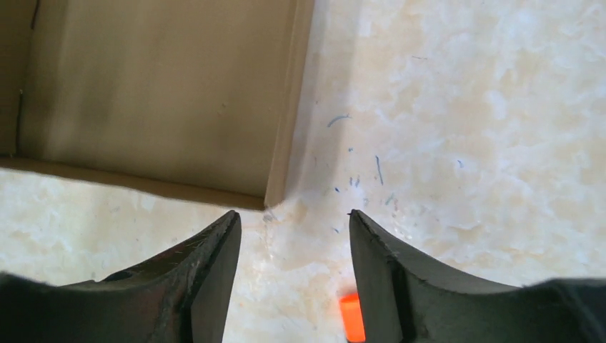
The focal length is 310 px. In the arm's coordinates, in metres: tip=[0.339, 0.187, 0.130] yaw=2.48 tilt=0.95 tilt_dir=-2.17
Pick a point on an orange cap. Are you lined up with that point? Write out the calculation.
Orange cap: pixel (350, 300)
Spot straight below the gripper: (308, 207)
Gap right in the picture ≈ 0.035 m
Gap up in the picture ≈ -0.076 m
Picture right, in the arm's axes = (cos(yaw), sin(yaw)) = (cos(2.48), sin(2.48)) = (-0.789, 0.614)
Picture up, in the arm's axes = (-sin(yaw), cos(yaw)) = (-0.614, -0.789)
Move = gap right × picture right + gap up × picture up = 0.035 × (-0.789, 0.614) + (-0.076) × (-0.614, -0.789) = (0.019, 0.081) m
New position = tip + move = (0.339, 0.187) + (0.019, 0.081) = (0.358, 0.268) m
Distance to move = √(0.019² + 0.081²) = 0.083 m
Lined up (within 0.02 m)? 0.083 ≥ 0.02, so no
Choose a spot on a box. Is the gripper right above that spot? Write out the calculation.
Box: pixel (150, 85)
Spot straight below the gripper: (308, 207)
Gap right in the picture ≈ -0.143 m
Gap up in the picture ≈ 0.108 m
Picture right, in the arm's axes = (cos(yaw), sin(yaw)) = (cos(2.48), sin(2.48)) = (-0.789, 0.614)
Picture up, in the arm's axes = (-sin(yaw), cos(yaw)) = (-0.614, -0.789)
Move = gap right × picture right + gap up × picture up = -0.143 × (-0.789, 0.614) + 0.108 × (-0.614, -0.789) = (0.047, -0.173) m
New position = tip + move = (0.339, 0.187) + (0.047, -0.173) = (0.386, 0.014) m
Distance to move = √(0.047² + (-0.173)²) = 0.179 m
Lined up (within 0.02 m)? 0.179 ≥ 0.02, so no
